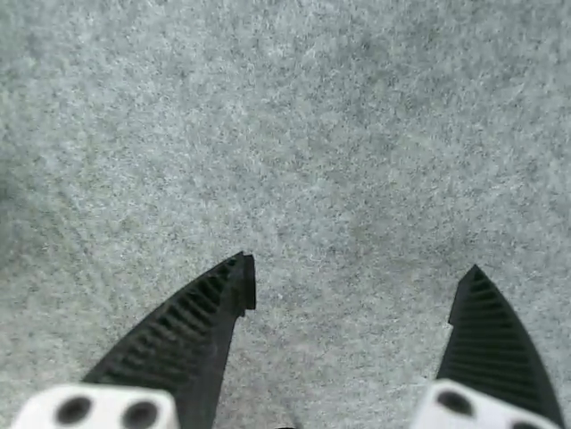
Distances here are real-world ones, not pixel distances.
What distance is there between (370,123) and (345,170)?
0.074 ft

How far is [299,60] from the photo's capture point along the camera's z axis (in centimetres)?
16.3

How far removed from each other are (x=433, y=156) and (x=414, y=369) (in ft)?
0.39

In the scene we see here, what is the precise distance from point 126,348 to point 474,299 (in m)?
0.09

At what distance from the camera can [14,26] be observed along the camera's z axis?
0.16m

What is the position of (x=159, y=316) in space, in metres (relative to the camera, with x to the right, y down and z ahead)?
(-0.030, 0.026, 0.100)

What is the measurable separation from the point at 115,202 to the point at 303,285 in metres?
0.10

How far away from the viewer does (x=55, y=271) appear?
0.676 feet

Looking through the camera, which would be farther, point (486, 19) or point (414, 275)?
point (414, 275)

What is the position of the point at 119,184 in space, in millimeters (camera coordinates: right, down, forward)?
(-74, -12, 186)

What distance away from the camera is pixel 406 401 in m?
0.23

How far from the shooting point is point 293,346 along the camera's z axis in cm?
21.4

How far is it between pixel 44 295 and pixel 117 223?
2.47 inches

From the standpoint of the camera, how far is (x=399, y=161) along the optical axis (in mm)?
179

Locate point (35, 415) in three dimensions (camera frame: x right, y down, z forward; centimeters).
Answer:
(-4.3, 3.6, 7.1)

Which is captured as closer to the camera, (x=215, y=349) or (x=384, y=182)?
(x=215, y=349)

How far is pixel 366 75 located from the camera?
0.542ft

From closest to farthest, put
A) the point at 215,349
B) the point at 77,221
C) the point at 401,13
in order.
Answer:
the point at 215,349
the point at 401,13
the point at 77,221

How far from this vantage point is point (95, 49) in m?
0.16

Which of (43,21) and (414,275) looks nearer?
(43,21)

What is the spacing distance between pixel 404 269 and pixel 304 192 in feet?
0.21

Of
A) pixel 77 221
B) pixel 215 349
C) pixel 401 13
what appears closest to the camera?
pixel 215 349

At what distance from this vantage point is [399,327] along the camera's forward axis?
8.29 inches
